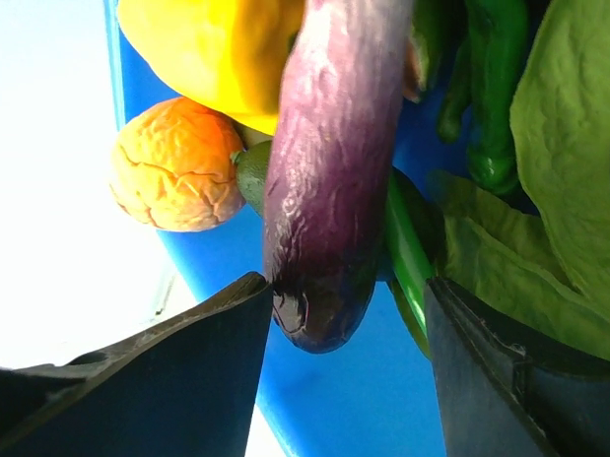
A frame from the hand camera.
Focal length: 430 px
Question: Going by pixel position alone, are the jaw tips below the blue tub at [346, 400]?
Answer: No

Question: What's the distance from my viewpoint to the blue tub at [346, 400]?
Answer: 168 millimeters

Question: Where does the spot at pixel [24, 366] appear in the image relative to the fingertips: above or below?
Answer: Below

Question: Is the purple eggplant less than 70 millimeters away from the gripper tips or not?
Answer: Yes

